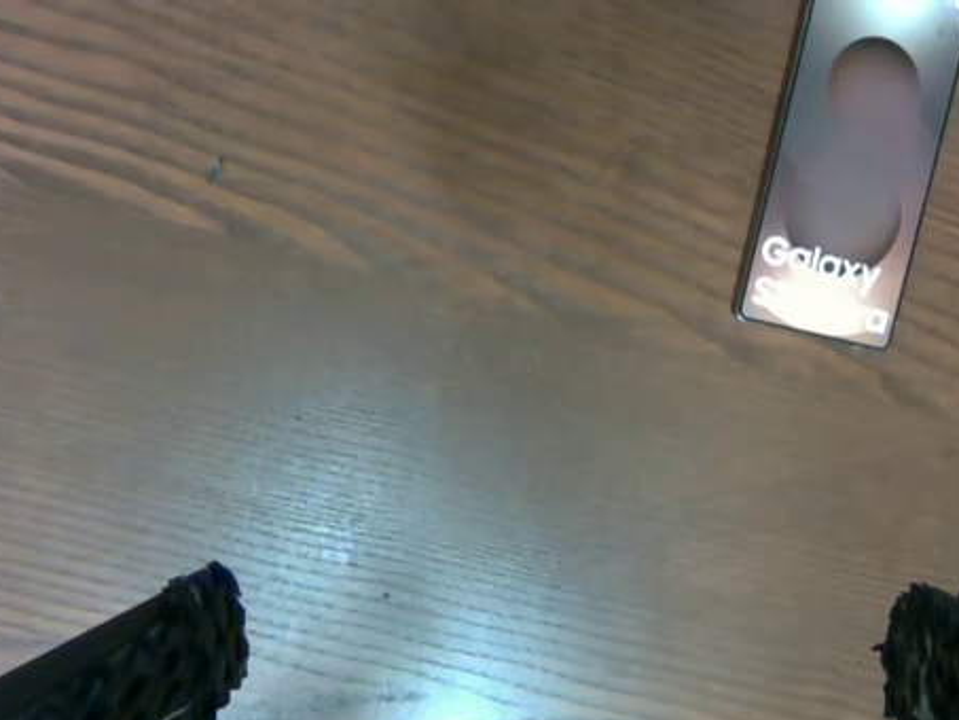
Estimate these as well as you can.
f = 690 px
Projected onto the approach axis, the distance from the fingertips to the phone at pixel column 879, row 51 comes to 26.3 centimetres.
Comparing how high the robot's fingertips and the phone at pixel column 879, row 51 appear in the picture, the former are lower.
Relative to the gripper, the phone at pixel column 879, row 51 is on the right.
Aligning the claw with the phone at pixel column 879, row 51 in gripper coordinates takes 13.8 centimetres to the right and 7.1 centimetres up.
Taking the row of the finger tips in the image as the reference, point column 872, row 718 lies below it.
